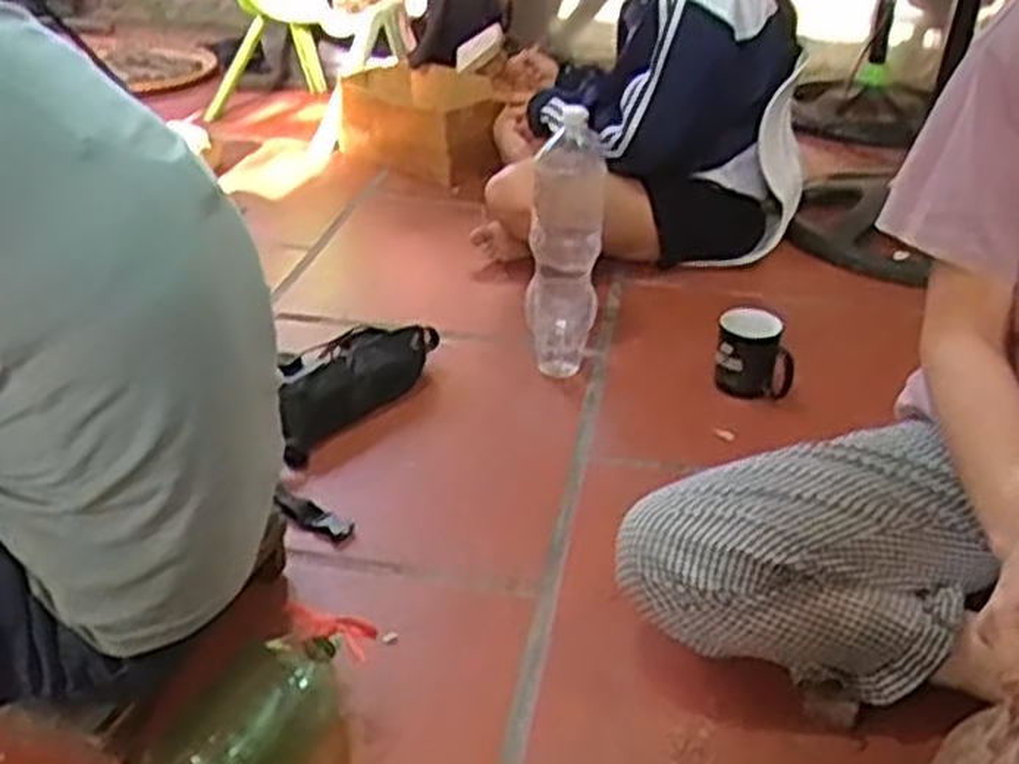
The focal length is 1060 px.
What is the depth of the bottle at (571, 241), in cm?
149.0
